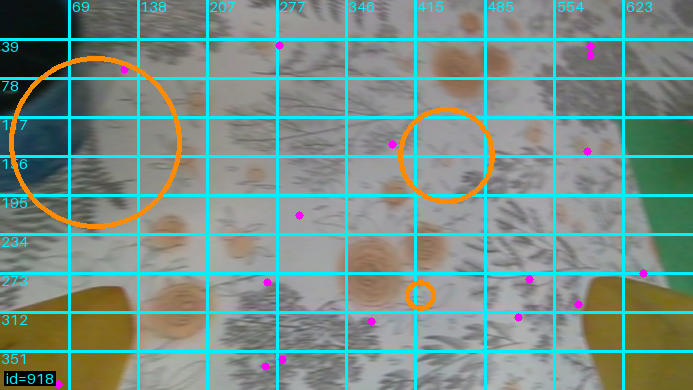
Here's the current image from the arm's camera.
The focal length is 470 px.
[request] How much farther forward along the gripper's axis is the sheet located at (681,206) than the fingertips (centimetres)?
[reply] Something like 26 centimetres.
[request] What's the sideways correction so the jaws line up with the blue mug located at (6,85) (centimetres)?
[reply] 18 centimetres to the left, approximately.
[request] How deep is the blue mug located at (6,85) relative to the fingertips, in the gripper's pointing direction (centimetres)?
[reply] Approx. 16 centimetres.
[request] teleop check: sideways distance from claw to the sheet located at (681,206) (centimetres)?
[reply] That's 28 centimetres to the right.
